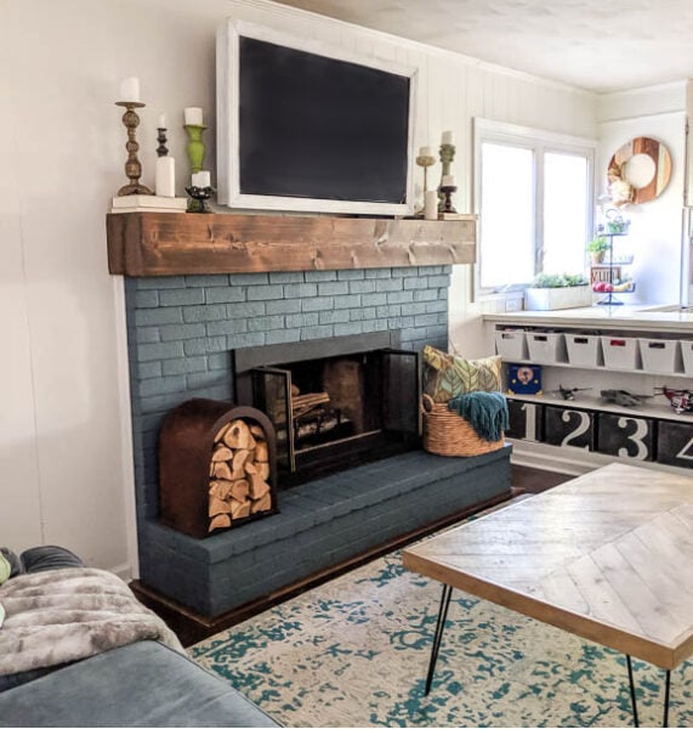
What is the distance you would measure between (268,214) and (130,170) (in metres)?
0.71

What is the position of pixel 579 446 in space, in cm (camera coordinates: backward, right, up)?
(-445, 132, -46)

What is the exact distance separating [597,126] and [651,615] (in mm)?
4437

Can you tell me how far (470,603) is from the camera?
2.82 metres

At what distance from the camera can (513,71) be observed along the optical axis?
471 cm

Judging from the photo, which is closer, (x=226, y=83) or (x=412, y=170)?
(x=226, y=83)

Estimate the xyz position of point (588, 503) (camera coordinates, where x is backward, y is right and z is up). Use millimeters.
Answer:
(-2699, 832, -479)

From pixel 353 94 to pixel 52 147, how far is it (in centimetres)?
139

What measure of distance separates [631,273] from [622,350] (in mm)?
1466

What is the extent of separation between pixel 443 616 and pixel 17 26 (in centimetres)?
233

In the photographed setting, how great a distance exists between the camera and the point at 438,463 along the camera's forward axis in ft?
12.1

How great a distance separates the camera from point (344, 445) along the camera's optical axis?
3.76 m

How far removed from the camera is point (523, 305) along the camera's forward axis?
5.04m

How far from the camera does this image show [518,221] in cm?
501

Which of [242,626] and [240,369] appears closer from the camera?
[242,626]

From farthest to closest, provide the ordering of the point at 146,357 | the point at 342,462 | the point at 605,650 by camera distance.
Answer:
the point at 342,462, the point at 146,357, the point at 605,650

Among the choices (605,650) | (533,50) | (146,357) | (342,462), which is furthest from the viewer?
(533,50)

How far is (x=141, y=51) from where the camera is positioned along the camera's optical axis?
293cm

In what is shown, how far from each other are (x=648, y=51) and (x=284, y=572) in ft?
11.3

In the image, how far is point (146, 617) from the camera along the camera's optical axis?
5.92 feet

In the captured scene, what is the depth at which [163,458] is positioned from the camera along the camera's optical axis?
2951mm

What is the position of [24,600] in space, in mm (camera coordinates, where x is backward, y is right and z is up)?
(-1838, -755, -554)

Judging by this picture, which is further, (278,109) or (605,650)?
(278,109)
